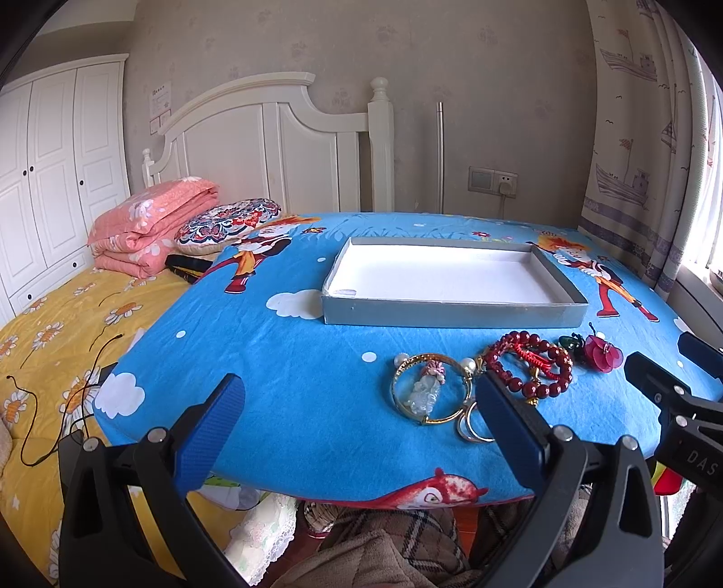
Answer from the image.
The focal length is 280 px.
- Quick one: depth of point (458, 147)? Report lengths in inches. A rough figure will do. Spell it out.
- thirty-one inches
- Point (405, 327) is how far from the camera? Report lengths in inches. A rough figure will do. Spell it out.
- eleven inches
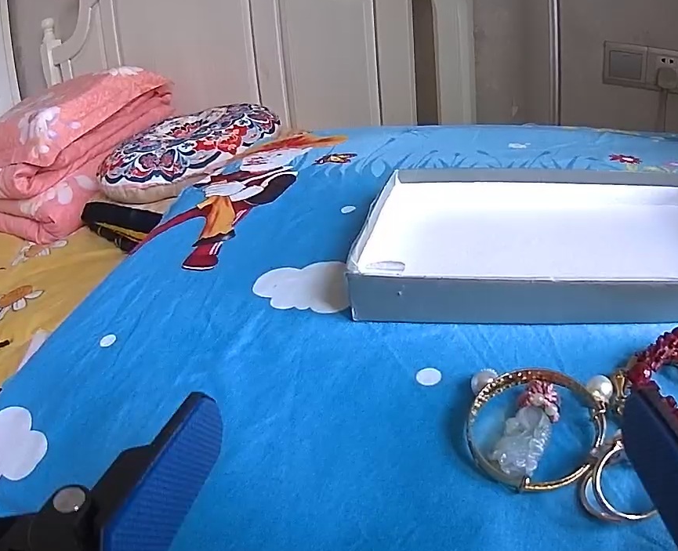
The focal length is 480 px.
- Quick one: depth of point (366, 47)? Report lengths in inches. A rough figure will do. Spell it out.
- thirty-seven inches
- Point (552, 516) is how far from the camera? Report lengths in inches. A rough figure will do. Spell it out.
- six inches
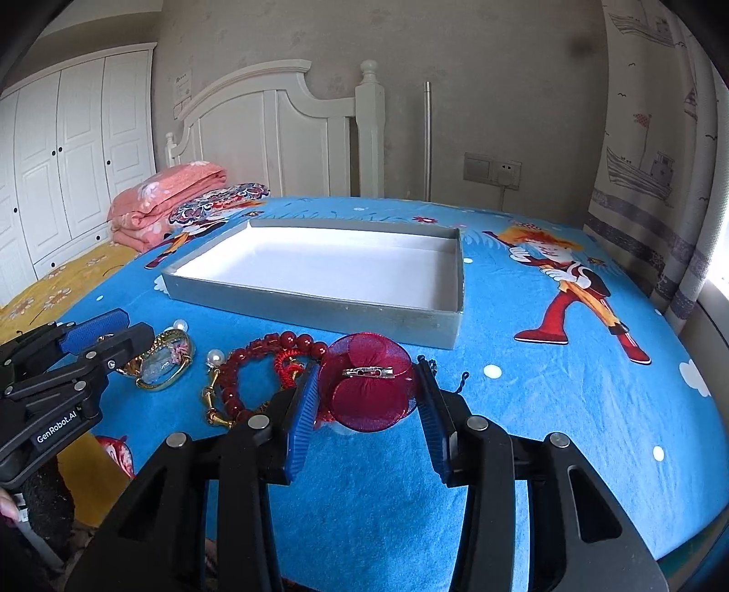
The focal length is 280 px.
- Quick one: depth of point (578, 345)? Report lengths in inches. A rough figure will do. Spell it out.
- seven inches
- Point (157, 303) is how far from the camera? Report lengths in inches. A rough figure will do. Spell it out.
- ten inches
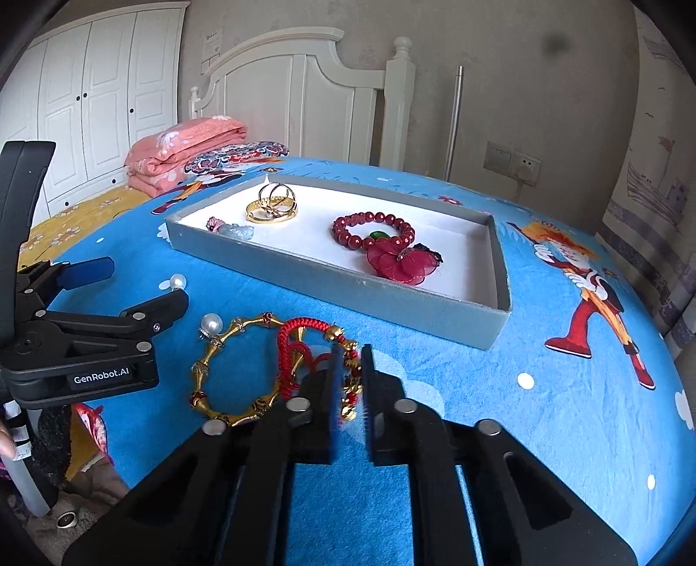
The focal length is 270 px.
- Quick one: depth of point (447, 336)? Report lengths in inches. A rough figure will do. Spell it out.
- six inches
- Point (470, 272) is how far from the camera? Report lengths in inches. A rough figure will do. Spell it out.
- eight inches
